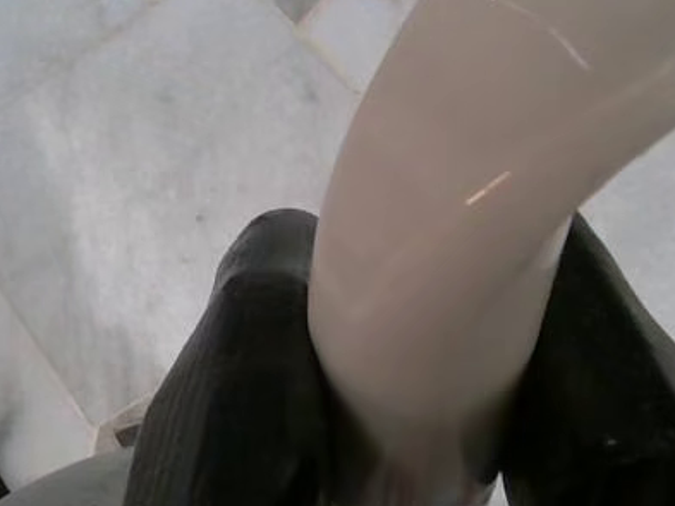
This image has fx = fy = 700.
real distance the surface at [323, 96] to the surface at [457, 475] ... 62.8 cm
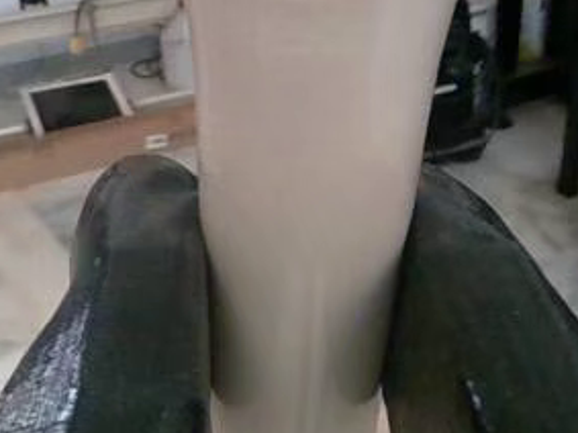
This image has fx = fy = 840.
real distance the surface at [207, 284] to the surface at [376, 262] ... 1.7 cm
